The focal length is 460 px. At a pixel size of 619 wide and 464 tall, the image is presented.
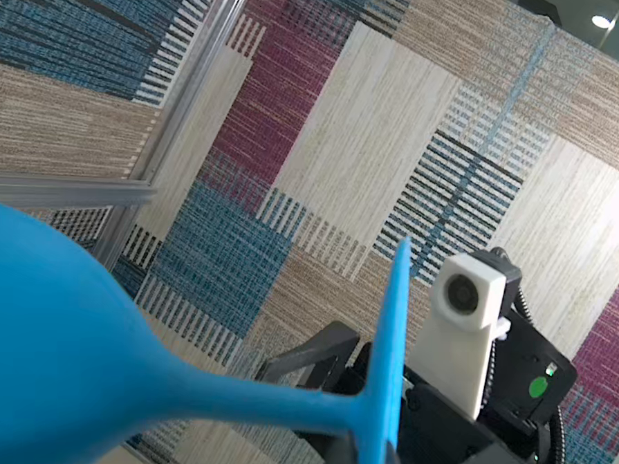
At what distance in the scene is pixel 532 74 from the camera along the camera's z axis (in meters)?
0.68

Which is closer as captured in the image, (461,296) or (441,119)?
(461,296)

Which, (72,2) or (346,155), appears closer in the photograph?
(72,2)

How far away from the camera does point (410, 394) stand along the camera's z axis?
268 millimetres

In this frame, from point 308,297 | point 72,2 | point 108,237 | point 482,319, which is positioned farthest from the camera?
point 108,237

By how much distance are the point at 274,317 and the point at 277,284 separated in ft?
0.18

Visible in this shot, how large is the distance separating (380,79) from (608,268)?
461 millimetres

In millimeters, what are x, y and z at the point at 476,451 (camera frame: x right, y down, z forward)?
(87, 105, 238)

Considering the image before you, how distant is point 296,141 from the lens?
2.640ft

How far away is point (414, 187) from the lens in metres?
0.75

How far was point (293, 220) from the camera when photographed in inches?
32.25

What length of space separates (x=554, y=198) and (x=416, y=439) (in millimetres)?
558

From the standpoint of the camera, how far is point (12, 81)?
0.58 m

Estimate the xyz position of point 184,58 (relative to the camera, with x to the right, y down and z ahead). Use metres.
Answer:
(-0.208, -0.280, 0.811)

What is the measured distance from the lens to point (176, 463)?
92.7cm

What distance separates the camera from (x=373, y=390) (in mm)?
95

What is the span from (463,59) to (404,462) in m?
0.61

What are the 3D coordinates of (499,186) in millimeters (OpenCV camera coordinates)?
(305, -69, 710)

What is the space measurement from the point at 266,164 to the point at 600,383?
2.111 feet

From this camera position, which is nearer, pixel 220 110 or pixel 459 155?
pixel 459 155

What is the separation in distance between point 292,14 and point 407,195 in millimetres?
351

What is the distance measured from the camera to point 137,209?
0.90m

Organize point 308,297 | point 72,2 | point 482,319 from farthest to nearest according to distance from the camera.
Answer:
point 308,297 > point 72,2 > point 482,319
